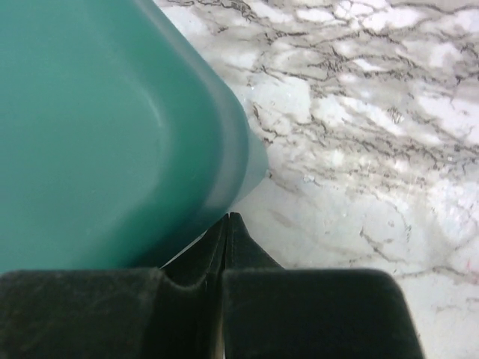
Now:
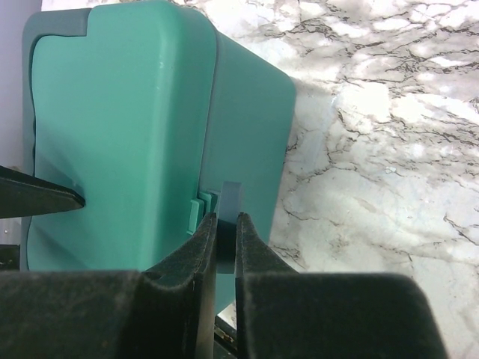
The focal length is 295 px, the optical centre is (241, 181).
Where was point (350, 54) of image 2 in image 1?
[270, 41]
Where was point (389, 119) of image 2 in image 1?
[309, 120]
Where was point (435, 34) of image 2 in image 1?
[358, 35]
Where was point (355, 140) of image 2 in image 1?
[271, 141]
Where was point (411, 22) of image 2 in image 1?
[335, 17]
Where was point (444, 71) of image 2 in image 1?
[365, 75]
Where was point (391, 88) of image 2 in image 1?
[312, 86]
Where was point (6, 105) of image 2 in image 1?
out of view
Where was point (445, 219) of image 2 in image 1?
[361, 234]
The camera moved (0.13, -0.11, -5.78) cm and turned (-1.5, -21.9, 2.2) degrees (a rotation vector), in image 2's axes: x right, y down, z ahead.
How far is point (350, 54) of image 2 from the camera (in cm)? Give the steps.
Same point in image 1: (270, 41)
Lens distortion: small
Corrected for the turn = (270, 41) rotated by (1.5, 21.9, -2.2) degrees = (389, 10)
Parallax in y = 10 - 54 = -44 px
Pixels from centre = 10 - 181 = -171 px
Depth = (focal length * move down - pixels from centre * move ahead) / parallax = (295 * (-0.11) - (-171) * (-5.78)) / (-44) = (-32.45 - 988.38) / (-44) = -1020.83 / (-44) = 23.2 cm
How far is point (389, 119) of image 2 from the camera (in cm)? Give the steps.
Same point in image 1: (309, 120)
Lens distortion: small
Corrected for the turn = (309, 120) rotated by (1.5, 21.9, -2.2) degrees = (444, 94)
Parallax in x = 444 - 389 = 55 px
Pixels from centre = 444 - 241 = 203 px
Depth = (focal length * move right - pixels from centre * move ahead) / parallax = (295 * 0.13 - 203 * (-5.78)) / 55 = (38.35 - (-1173.34)) / 55 = 1211.69 / 55 = 22.0 cm
